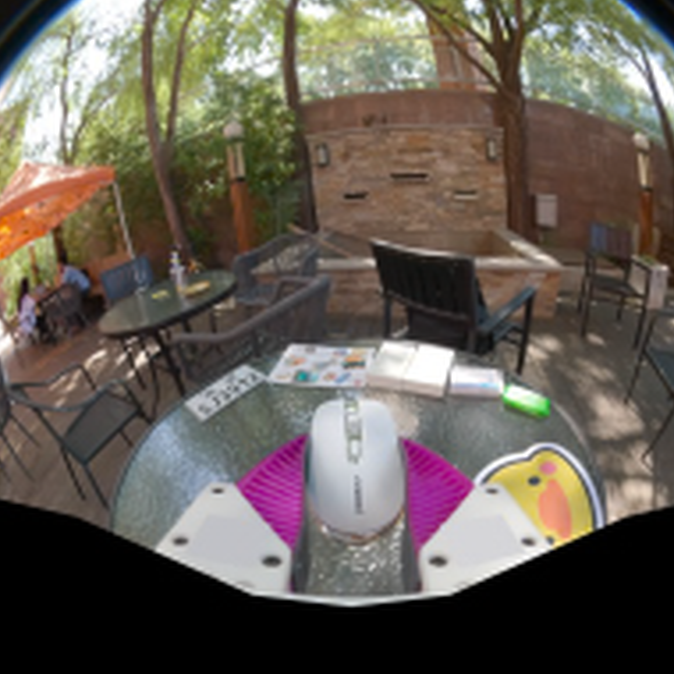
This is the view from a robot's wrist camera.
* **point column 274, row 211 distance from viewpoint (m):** 3.55
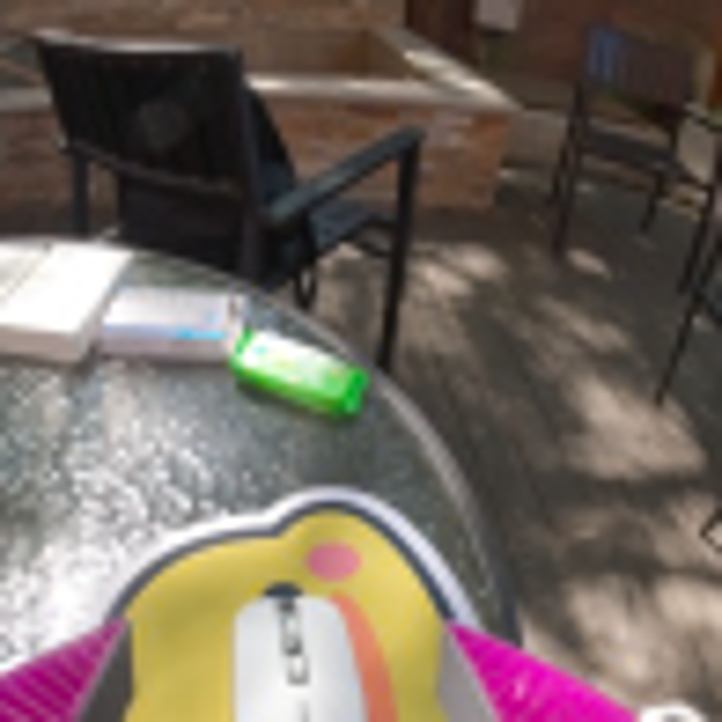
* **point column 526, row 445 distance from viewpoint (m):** 1.51
